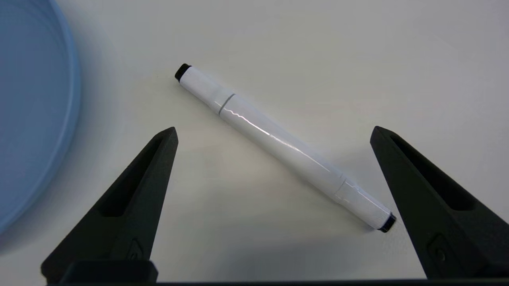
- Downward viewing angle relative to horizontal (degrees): 81
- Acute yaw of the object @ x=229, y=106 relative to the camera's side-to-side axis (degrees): 37
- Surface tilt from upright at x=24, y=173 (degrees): 84
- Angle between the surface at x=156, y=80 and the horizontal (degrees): 0
